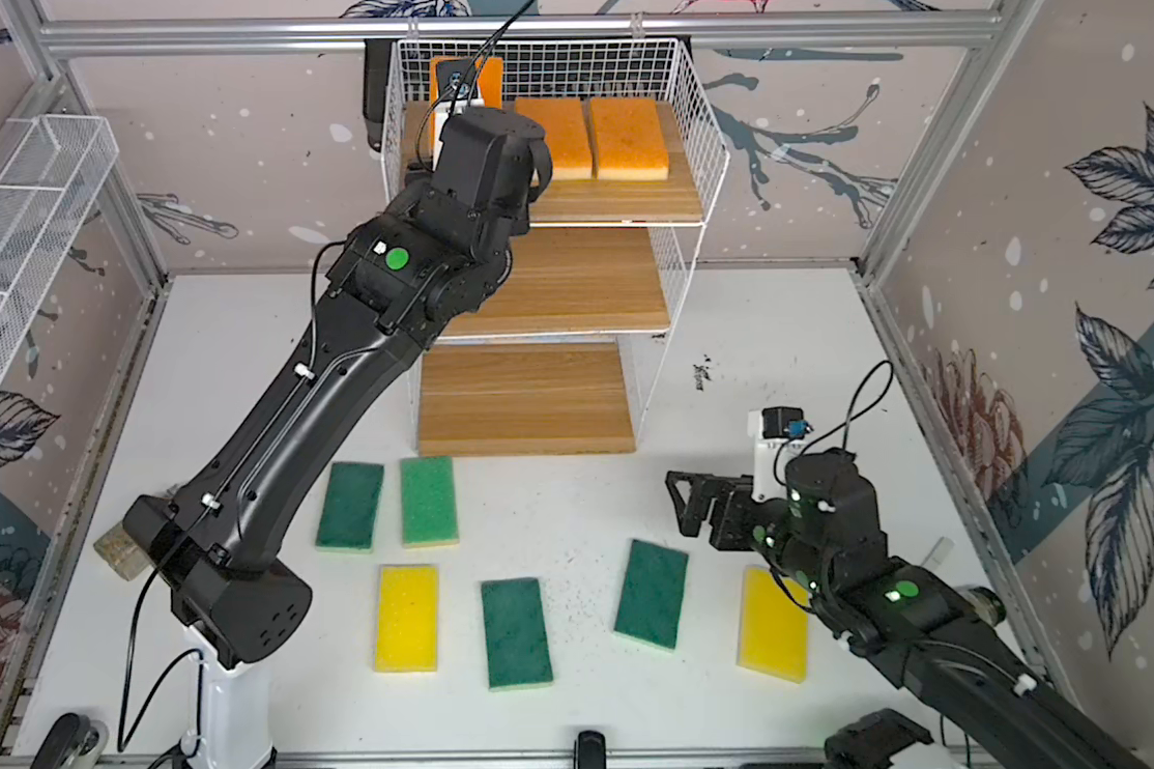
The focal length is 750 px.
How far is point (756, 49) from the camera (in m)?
1.004
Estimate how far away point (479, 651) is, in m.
0.849
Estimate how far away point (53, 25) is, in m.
0.942
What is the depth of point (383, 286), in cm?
48.0
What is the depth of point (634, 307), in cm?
84.5
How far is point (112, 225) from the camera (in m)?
1.162
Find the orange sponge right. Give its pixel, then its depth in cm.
(629, 142), 74.5 cm
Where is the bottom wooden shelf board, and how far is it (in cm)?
(475, 400), 105.9 cm
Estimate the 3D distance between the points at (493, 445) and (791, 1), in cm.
68.3
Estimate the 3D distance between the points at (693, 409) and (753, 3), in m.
0.540
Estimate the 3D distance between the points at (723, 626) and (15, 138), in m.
0.998
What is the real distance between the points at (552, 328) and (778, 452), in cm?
26.7
